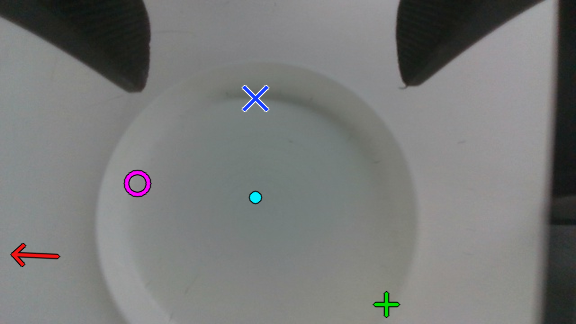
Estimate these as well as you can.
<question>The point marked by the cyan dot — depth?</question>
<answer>251 millimetres</answer>
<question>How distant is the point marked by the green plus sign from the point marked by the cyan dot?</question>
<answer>100 millimetres</answer>
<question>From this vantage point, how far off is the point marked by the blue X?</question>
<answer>259 millimetres</answer>
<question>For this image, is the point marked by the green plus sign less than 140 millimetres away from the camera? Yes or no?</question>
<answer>No</answer>
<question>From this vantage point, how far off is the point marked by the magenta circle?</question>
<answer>259 millimetres</answer>
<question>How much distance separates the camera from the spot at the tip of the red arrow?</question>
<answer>262 millimetres</answer>
